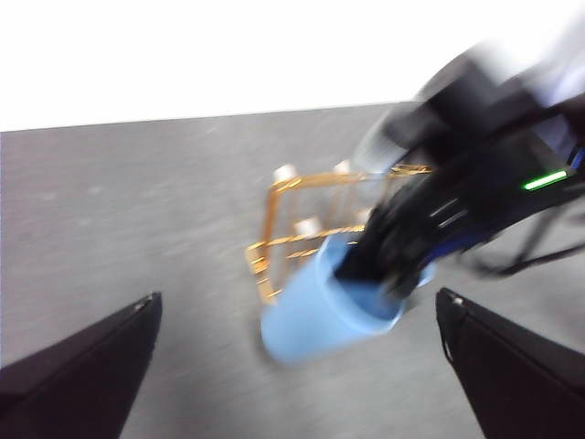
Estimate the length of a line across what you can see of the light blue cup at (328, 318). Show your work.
Actual size ≈ 7.9 cm
Edge pixels: (291, 279), (351, 342)
Size in pixels = √((351 - 291)² + (342 - 279)²) = 87 px
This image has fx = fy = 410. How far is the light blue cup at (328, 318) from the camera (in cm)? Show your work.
Distance from the camera = focal length · actual size / size in pixels = 410 · 7.9 / 87 = 37.2 cm
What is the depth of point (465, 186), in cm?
26.7
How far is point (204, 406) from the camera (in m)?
0.443
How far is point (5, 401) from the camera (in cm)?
7.1
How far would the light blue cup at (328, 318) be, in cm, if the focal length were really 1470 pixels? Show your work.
Distance from the camera = focal length · actual size / size in pixels = 1470 · 7.9 / 87 = 133.5 cm
